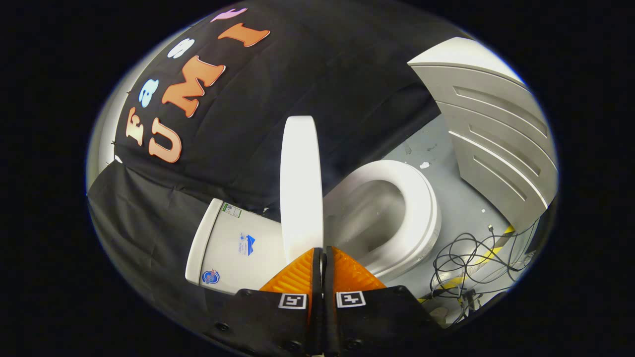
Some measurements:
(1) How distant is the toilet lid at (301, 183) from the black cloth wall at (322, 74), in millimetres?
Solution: 839
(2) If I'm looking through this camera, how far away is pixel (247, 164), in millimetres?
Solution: 964
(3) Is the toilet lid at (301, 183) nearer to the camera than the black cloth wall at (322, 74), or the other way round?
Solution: toilet lid
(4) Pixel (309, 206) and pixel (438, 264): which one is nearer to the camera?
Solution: pixel (309, 206)
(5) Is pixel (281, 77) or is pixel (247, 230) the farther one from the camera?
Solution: pixel (281, 77)
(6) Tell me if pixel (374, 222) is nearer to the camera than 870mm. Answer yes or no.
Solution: Yes
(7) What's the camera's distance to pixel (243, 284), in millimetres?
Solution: 319
